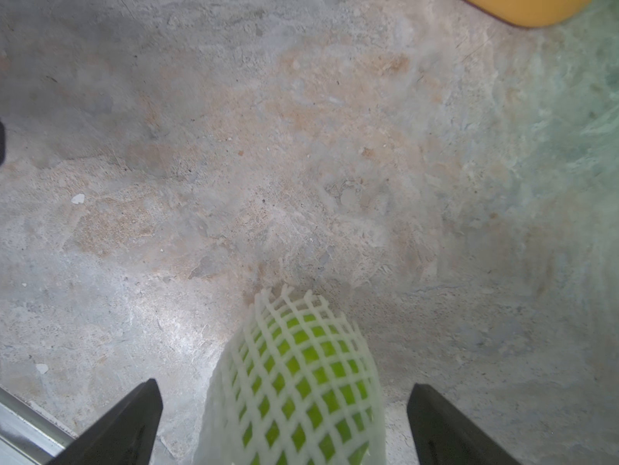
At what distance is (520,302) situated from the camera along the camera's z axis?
0.19 m

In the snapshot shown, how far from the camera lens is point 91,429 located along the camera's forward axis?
0.204ft

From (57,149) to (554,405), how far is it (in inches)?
14.87

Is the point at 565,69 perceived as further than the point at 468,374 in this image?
Yes

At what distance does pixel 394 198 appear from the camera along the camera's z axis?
0.19 meters

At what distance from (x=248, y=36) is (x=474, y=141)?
0.17 m

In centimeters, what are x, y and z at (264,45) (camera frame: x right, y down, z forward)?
(-3.4, -12.4, 19.0)

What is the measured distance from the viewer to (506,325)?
0.19m

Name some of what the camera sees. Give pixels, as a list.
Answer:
- custard apple [305, 362]

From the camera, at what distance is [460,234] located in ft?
0.62

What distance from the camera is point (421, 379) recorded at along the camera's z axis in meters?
0.18

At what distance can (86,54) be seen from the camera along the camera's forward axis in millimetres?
178

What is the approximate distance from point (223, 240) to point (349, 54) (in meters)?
0.15

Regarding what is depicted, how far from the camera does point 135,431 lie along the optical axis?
0.07 meters

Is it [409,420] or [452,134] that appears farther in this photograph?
[452,134]

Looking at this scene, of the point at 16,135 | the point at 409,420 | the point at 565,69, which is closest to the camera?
the point at 409,420

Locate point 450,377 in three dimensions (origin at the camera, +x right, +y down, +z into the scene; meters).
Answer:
(0.093, 0.091, 0.181)

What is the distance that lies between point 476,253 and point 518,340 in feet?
0.20
